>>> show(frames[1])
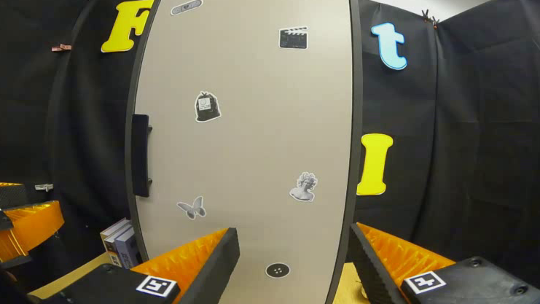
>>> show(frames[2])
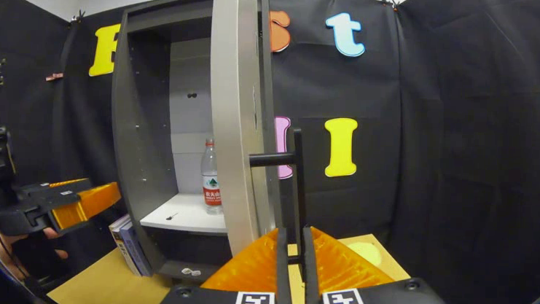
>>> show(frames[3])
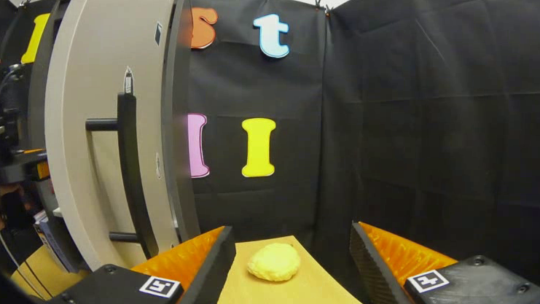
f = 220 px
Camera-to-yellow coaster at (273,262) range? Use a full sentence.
The yellow coaster at (273,262) sits 527mm from the camera.

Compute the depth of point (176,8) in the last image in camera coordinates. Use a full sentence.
The distance from the camera to point (176,8) in the last image is 312mm.

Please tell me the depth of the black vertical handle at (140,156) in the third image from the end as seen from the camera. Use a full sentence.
The distance between the lens and the black vertical handle at (140,156) in the third image from the end is 279mm.

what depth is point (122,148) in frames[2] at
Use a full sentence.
The z-distance from the camera to point (122,148) in frames[2] is 462mm.

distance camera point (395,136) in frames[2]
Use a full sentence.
In camera coordinates, point (395,136) in frames[2] has a depth of 836mm.

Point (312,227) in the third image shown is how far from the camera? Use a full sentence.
The camera sees point (312,227) in the third image shown at a depth of 1027mm.

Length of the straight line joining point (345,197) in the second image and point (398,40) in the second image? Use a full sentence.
Measured in 3D, the distance from point (345,197) in the second image to point (398,40) in the second image is 836mm.

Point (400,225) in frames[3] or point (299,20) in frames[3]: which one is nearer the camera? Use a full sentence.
Between point (400,225) in frames[3] and point (299,20) in frames[3], the one closer to the camera is point (400,225) in frames[3].

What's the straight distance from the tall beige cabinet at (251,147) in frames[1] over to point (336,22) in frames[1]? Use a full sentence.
Between the tall beige cabinet at (251,147) in frames[1] and point (336,22) in frames[1], the distance is 228mm.

